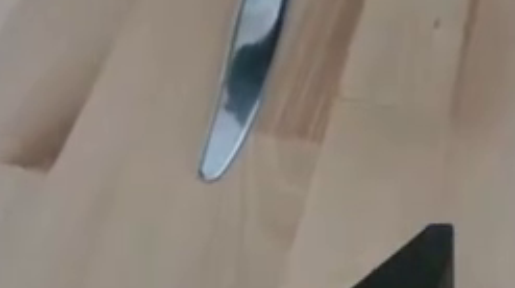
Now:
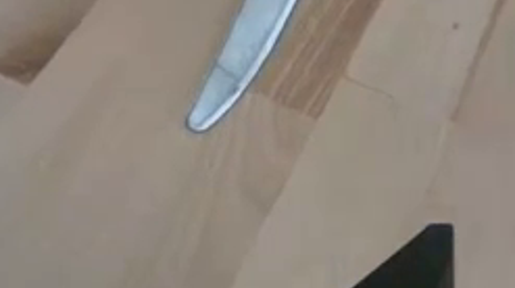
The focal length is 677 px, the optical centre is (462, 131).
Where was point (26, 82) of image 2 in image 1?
[46, 169]
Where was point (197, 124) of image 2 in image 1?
[210, 173]
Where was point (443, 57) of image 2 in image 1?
[429, 57]
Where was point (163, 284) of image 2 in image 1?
out of view
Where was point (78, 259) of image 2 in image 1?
out of view
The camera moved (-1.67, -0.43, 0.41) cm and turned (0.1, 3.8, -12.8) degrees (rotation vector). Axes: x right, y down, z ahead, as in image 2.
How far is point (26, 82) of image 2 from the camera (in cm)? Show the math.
In image 1: (46, 169)
Lens distortion: too large to triangulate
Depth ≈ 22.8 cm
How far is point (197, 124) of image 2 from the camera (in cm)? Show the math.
In image 1: (210, 173)
Lens distortion: small
Without the rotation = (210, 173) rotated by (-0.1, -3.8, 12.8) degrees = (155, 112)
Parallax in x = 155 − 197 = -42 px
Pixels from centre = 155 − 462 = -307 px
Depth = (focal length × move right − pixels from centre × move ahead) / parallax = (677 × (-1.67) − (-307) × 0.41) / (-42) = (-1130.59 − (-125.87)) / (-42) = -1004.72 / (-42) = 23.9 cm
